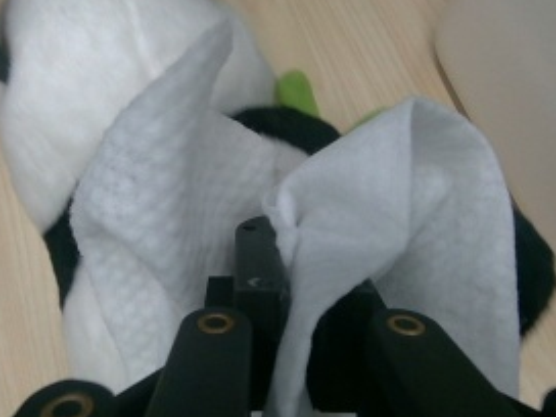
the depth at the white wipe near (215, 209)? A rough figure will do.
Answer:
Depth: 4 inches.
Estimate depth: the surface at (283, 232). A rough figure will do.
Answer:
It's roughly 4 inches from the lens.
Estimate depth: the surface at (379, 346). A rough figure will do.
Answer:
Maybe 3 inches.
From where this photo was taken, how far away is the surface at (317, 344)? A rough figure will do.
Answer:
3 inches from the camera.
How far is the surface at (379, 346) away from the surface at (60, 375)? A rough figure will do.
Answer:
Somewhere around 8 inches.
